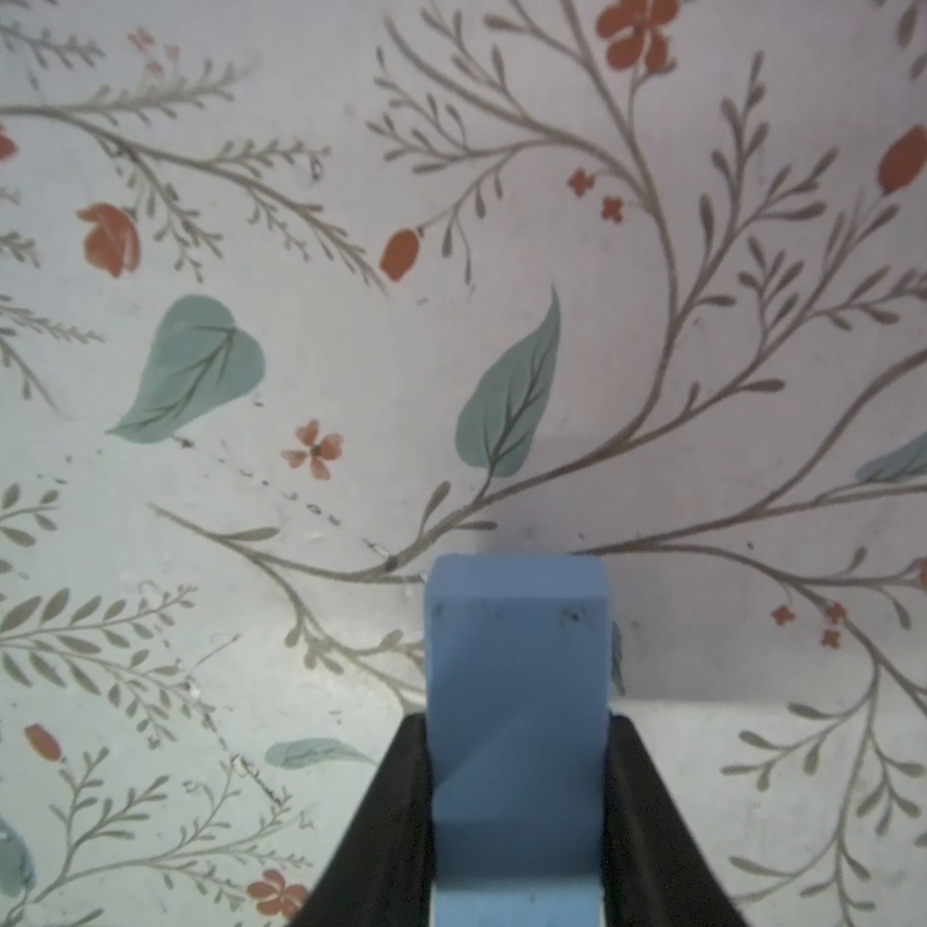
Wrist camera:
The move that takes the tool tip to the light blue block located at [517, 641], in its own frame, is 0.001 metres to the right, 0.029 metres up and 0.004 metres back.
